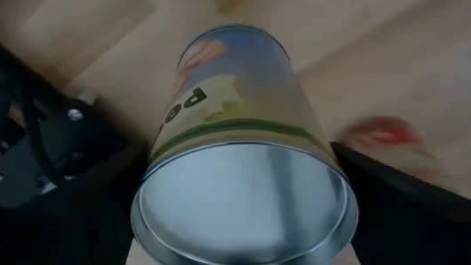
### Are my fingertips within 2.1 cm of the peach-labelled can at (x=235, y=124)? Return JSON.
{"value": false}

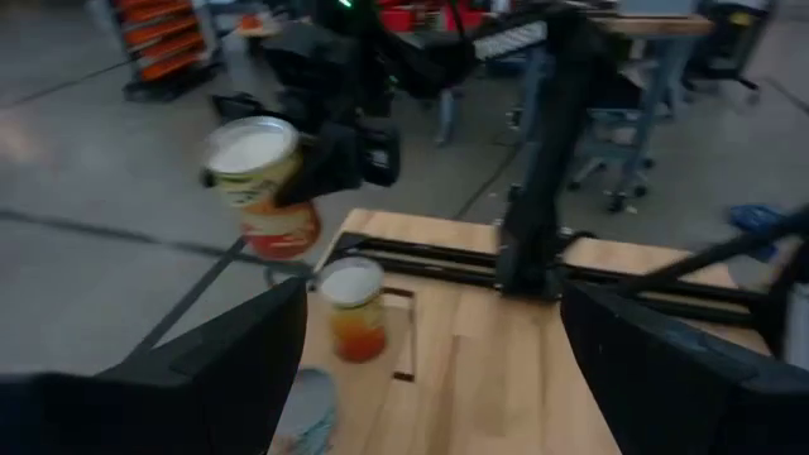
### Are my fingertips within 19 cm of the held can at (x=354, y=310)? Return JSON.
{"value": false}

